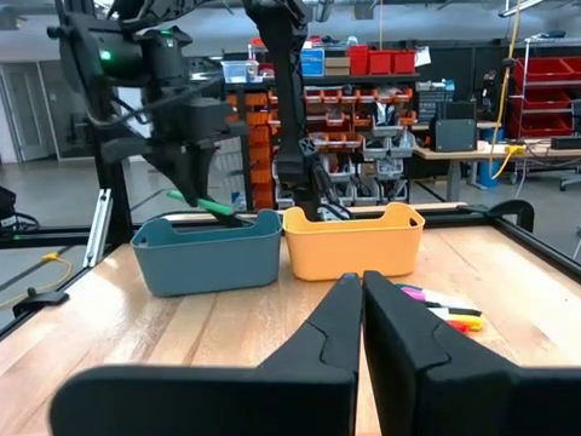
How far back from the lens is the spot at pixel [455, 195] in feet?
8.6 ft.
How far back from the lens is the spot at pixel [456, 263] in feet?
1.9 ft.
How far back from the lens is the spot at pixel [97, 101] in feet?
1.4 ft.
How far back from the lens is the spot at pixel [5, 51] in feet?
16.6 ft.
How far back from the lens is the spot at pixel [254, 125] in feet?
8.9 ft.
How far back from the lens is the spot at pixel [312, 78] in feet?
7.4 ft.
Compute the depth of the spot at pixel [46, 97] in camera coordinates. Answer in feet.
I'd estimate 17.4 ft.
